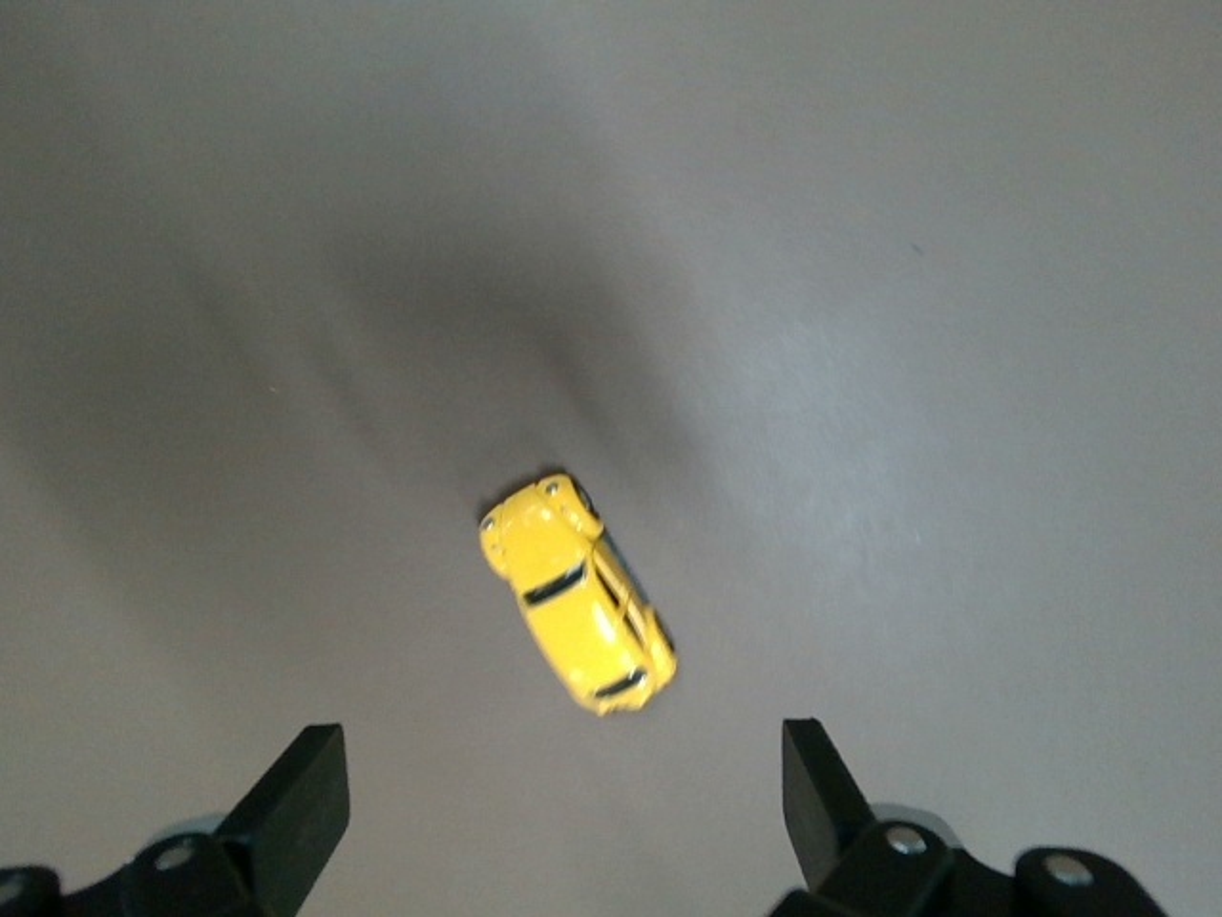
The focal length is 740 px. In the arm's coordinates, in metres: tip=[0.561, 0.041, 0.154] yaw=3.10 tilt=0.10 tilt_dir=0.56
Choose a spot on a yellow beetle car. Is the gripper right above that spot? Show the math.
Yellow beetle car: at (545, 543)
Going straight down, the gripper lands at: (612, 555)
Offset right in the picture ~ -0.024 m
Offset up in the picture ~ 0.008 m
Picture right, in the arm's axes = (cos(yaw), sin(yaw)) = (cos(3.10), sin(3.10)) = (-0.999, 0.042)
Picture up, in the arm's axes = (-sin(yaw), cos(yaw)) = (-0.042, -0.999)
Move = offset right * picture right + offset up * picture up = -0.024 * (-0.999, 0.042) + 0.008 * (-0.042, -0.999) = (0.024, -0.009) m
New position = tip + move = (0.561, 0.041) + (0.024, -0.009) = (0.585, 0.032) m
Distance to move = sqrt(0.024**2 + (-0.009)**2) = 0.026 m
Lined up (within 0.02 m)? 0.026 >= 0.02, so no
